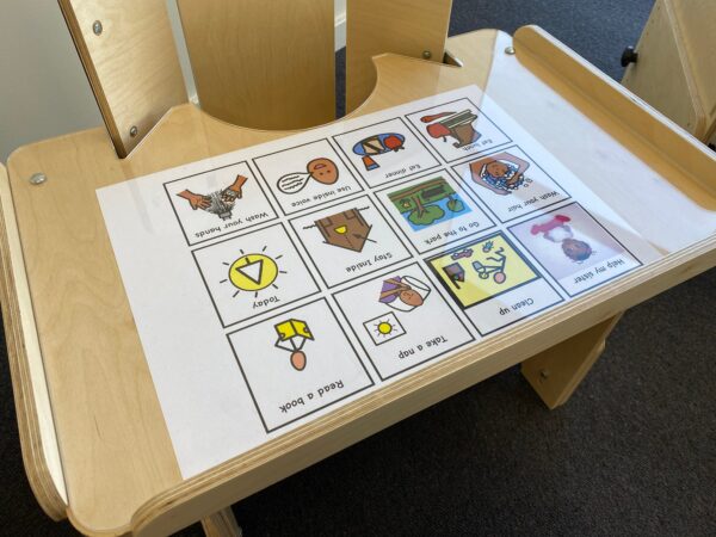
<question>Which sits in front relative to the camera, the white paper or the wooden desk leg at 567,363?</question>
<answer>the white paper</answer>
